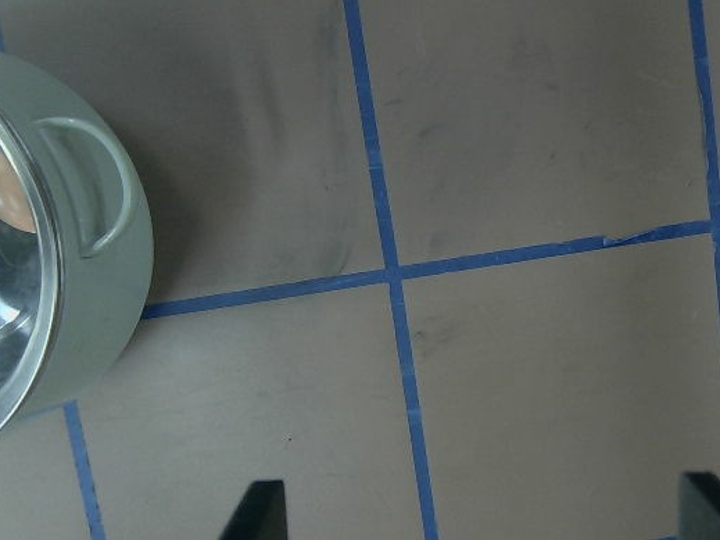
how much do i slide the jaws over and up or down so they're lined up on the egg at column 4, row 196 Answer: Left by 25.5 centimeters, up by 7.1 centimeters.
Forward gap along the gripper's pointing direction between gripper tips and the egg at column 4, row 196? Answer: About 21.4 centimeters.
